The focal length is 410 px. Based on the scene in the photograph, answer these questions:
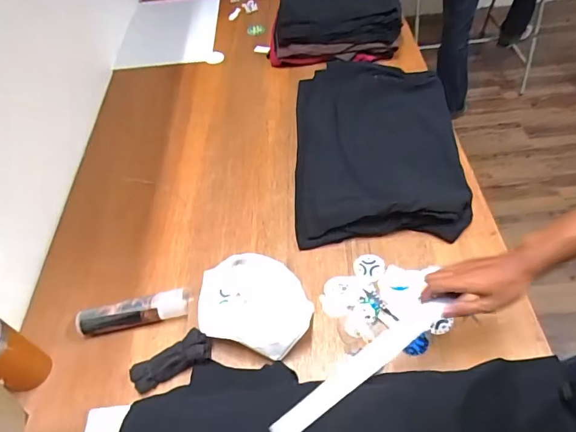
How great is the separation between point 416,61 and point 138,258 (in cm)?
90.9

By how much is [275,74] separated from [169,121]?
324mm

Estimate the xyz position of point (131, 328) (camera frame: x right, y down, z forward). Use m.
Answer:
(-0.270, 0.195, 0.739)

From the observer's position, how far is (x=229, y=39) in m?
1.276

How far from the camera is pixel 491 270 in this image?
1.783 feet

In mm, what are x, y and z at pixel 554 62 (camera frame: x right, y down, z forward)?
(1574, -907, 2350)

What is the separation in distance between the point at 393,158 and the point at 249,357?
0.582m

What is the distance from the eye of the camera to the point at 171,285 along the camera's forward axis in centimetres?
79.2

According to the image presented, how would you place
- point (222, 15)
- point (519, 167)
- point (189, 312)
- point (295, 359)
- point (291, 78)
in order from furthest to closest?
point (519, 167) → point (222, 15) → point (291, 78) → point (189, 312) → point (295, 359)

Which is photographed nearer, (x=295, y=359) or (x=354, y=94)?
(x=295, y=359)

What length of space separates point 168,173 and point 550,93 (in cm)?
224.1

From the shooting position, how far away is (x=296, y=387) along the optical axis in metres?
0.563

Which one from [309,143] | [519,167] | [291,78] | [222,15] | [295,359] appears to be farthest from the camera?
[519,167]

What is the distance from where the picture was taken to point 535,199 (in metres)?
1.742

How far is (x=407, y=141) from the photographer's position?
1.007 m

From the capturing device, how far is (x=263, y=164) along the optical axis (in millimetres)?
966

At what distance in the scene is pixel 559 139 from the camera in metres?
1.995

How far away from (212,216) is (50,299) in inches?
13.83

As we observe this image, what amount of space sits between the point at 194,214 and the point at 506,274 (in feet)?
2.013

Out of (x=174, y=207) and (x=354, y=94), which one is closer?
(x=174, y=207)

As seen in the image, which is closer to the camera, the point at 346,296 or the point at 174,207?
the point at 346,296

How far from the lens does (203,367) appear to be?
680mm

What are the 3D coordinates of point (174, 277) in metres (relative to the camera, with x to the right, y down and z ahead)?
(-0.213, 0.116, 0.802)
